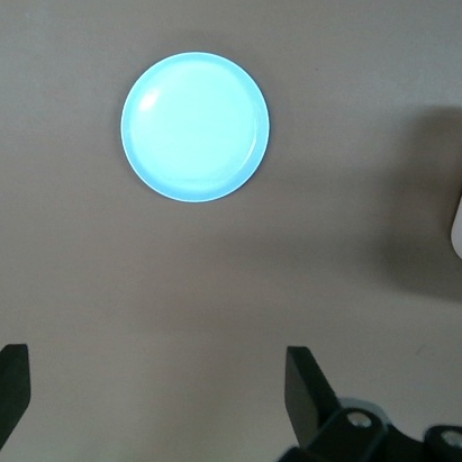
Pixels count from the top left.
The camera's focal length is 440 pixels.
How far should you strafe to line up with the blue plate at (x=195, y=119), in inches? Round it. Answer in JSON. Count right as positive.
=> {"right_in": 1}
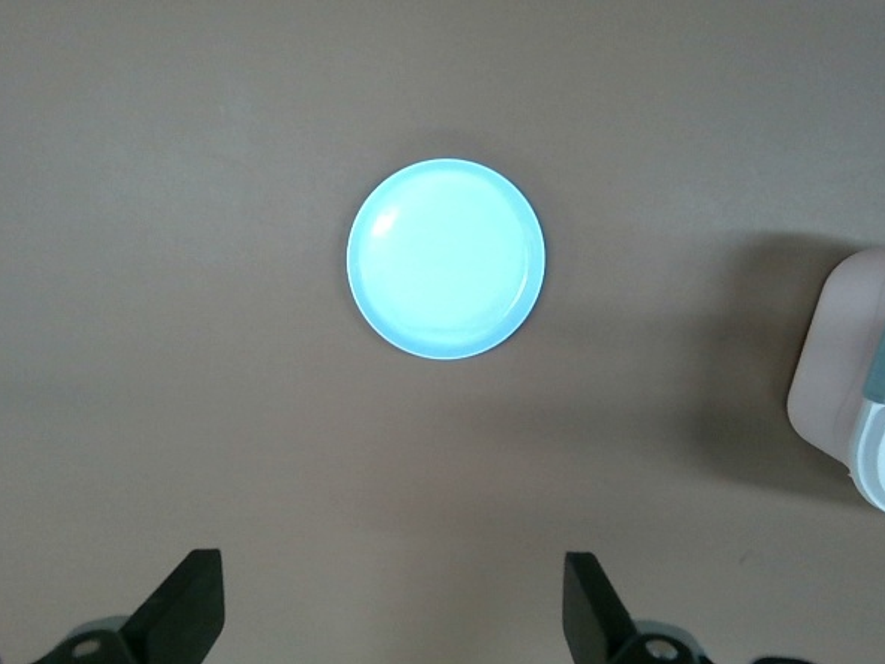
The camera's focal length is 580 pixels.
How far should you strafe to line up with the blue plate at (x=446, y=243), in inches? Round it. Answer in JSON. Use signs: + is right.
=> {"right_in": 1}
